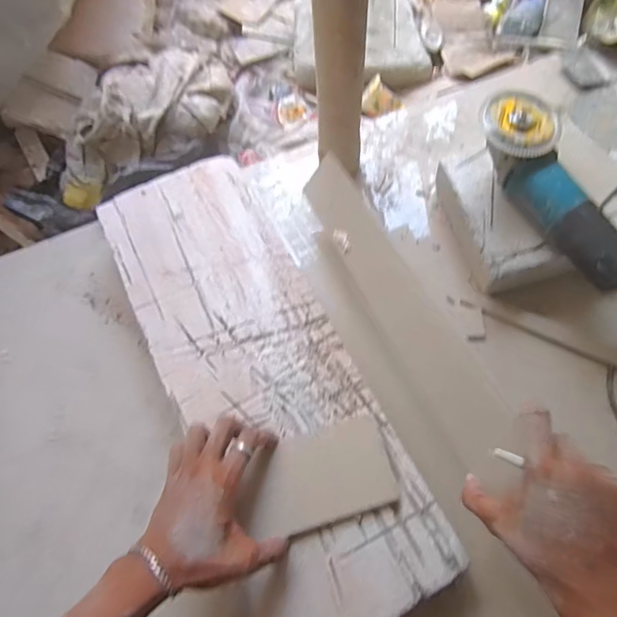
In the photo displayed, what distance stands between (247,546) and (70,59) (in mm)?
766

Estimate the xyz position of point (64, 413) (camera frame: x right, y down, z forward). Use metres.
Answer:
(-0.307, 0.131, 0.647)

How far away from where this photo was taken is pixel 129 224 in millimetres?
651

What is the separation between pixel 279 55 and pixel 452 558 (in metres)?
0.851

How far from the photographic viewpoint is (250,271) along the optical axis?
23.70 inches

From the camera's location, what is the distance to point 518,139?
0.519 metres

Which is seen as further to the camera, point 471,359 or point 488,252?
point 488,252

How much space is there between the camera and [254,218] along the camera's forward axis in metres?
0.623

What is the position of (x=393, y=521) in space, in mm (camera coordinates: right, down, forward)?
(88, 213, 481)

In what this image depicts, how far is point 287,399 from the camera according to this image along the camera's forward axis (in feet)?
1.769

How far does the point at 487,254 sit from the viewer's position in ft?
1.865

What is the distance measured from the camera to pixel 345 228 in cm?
58.5

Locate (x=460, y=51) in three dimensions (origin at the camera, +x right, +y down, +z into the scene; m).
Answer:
(0.279, -0.471, 0.802)

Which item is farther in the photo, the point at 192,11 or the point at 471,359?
the point at 192,11

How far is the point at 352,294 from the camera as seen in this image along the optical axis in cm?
58.4

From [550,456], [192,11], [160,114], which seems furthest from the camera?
[192,11]

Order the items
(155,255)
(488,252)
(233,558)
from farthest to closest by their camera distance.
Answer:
1. (155,255)
2. (488,252)
3. (233,558)

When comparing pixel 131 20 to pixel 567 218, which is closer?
pixel 567 218

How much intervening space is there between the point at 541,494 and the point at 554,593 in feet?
0.223

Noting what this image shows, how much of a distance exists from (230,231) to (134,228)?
0.427 ft

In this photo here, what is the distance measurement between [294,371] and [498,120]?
1.267ft

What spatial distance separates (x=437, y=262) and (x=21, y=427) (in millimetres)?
580

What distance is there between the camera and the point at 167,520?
0.437 m
